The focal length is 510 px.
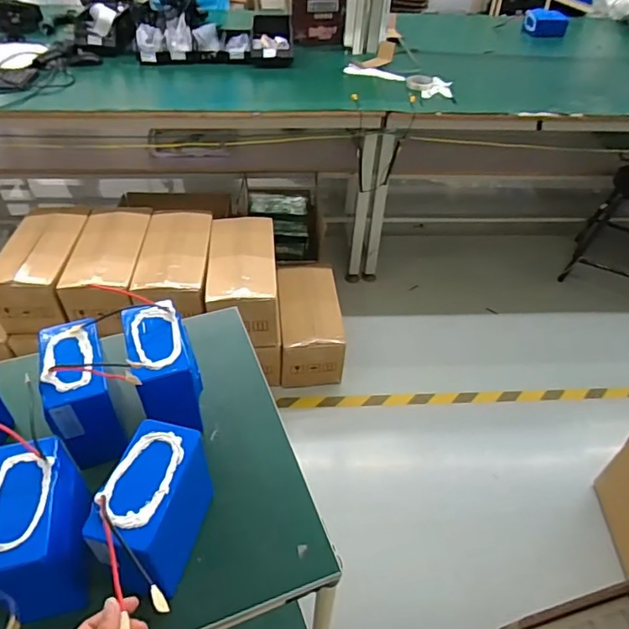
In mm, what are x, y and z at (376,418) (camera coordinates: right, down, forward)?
(194, 329, 1603)

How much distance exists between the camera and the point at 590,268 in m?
1.905

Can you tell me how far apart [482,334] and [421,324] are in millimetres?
262

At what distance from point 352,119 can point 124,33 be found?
0.896 metres

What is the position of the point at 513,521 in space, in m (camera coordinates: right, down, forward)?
(0.583, 0.605, 1.487)

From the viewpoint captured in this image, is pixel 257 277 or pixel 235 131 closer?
pixel 257 277

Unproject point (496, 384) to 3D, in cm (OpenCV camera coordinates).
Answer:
(72.1, 27.8, 201.7)

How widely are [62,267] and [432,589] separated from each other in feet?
4.701

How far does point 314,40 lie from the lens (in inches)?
76.29

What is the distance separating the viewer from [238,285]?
1426mm

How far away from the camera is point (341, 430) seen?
1606mm

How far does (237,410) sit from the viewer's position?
768 mm

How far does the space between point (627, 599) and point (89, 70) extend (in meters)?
2.239

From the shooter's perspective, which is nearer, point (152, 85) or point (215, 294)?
point (215, 294)

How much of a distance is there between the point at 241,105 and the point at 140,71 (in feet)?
1.221

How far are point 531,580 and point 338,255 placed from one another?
4.312ft

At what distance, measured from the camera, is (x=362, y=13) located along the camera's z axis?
5.881 ft

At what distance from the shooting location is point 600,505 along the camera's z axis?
140.7 cm

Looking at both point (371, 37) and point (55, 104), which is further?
point (371, 37)

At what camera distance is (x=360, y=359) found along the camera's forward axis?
1944mm

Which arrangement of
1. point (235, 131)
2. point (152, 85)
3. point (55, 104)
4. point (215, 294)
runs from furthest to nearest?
point (235, 131)
point (152, 85)
point (55, 104)
point (215, 294)

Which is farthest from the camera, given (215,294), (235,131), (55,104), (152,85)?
(235,131)

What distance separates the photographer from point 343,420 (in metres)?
1.613
